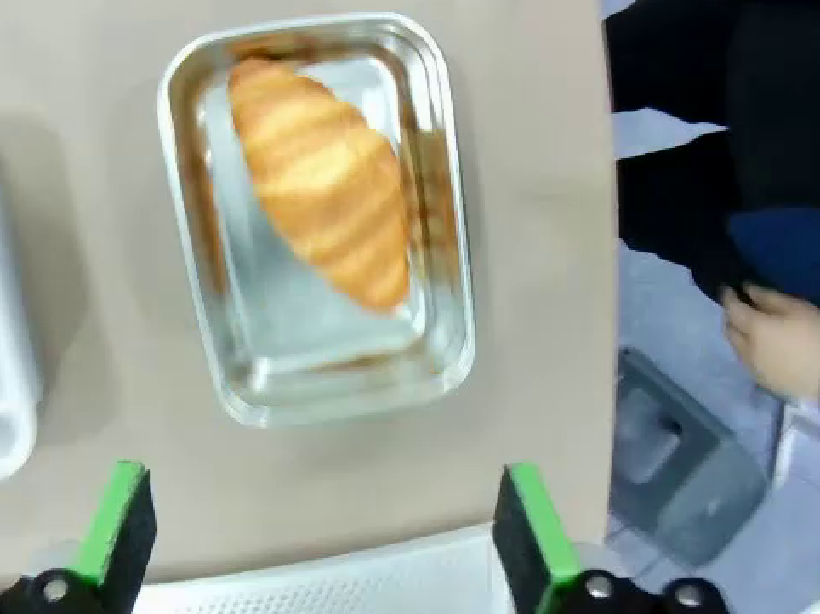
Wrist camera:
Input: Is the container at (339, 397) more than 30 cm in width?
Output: no
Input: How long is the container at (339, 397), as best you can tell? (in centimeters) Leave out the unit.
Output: 18.7
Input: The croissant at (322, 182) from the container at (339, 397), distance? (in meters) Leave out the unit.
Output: 0.107
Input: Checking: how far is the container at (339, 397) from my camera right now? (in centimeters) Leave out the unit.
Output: 30.6
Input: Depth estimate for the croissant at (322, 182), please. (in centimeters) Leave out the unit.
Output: 27.2
